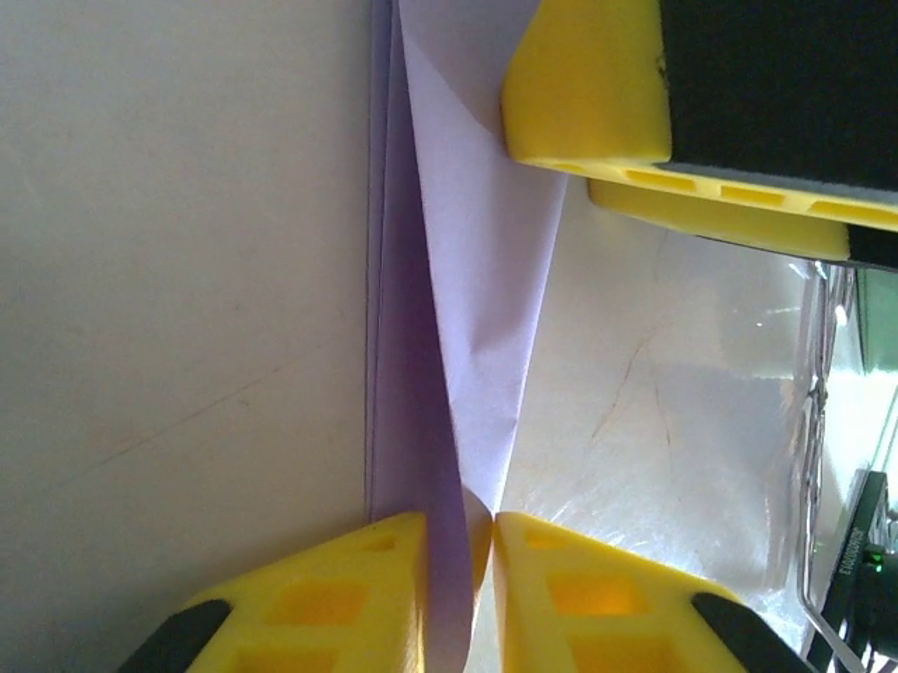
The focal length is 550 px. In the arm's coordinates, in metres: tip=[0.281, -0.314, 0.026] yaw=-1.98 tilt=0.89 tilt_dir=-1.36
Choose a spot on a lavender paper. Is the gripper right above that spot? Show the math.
Lavender paper: at (479, 281)
Where the gripper would land: (430, 531)
Offset right in the picture ≈ 0.011 m
Offset up in the picture ≈ 0.046 m
Picture right, in the arm's axes = (cos(yaw), sin(yaw)) = (cos(-1.98), sin(-1.98)) = (-0.398, -0.917)
Picture up, in the arm's axes = (-sin(yaw), cos(yaw)) = (0.917, -0.398)
Move = offset right × picture right + offset up × picture up = 0.011 × (-0.398, -0.917) + 0.046 × (0.917, -0.398) = (0.038, -0.028) m
Target = tip + move = (0.281, -0.314) + (0.038, -0.028) = (0.319, -0.342) m
Distance to move = √(0.038² + (-0.028)²) = 0.047 m
Lined up (within 0.02 m)? 0.047 ≥ 0.02, so no
